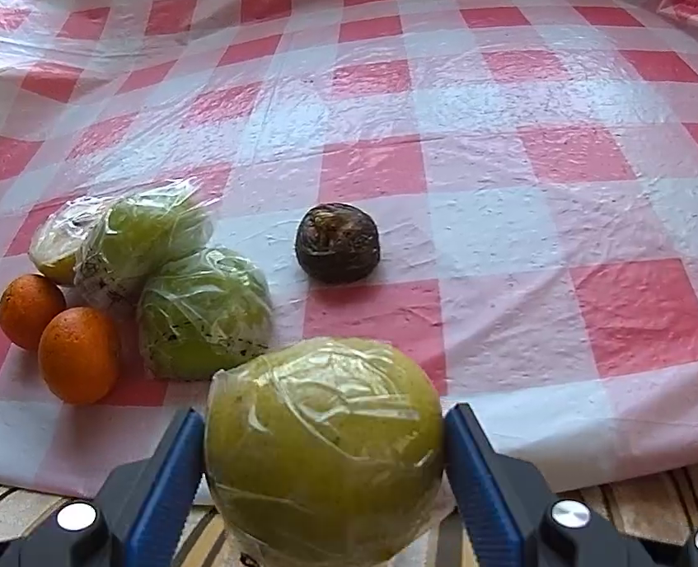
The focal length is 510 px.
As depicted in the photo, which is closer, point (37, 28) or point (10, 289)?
point (10, 289)

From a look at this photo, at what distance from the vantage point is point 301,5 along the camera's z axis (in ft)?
1.620

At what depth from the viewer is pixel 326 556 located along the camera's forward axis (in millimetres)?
94

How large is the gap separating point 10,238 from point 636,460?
1.282 feet

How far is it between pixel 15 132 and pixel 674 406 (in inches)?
21.73

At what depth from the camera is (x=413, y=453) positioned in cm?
10.2

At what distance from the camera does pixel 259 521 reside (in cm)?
9.5

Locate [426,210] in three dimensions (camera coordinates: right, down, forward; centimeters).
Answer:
(3.7, -3.5, 24.1)

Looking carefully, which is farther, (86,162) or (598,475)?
(86,162)

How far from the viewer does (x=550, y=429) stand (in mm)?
156

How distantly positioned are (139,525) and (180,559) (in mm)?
84

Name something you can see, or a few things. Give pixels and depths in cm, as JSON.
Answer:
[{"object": "dark wrinkled fruit", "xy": [337, 241], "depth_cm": 21.1}, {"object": "thin plastic cloth", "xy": [617, 22], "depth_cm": 37.1}, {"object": "worktop", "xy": [494, 146], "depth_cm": 26.7}]

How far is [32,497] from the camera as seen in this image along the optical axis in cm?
17.1

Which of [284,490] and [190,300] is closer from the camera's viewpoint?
[284,490]

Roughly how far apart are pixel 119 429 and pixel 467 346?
14.5 cm

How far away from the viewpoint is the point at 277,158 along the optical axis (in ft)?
0.972

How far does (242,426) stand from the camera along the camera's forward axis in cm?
10.1

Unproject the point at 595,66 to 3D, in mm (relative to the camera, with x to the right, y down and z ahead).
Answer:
(181, -159, 317)
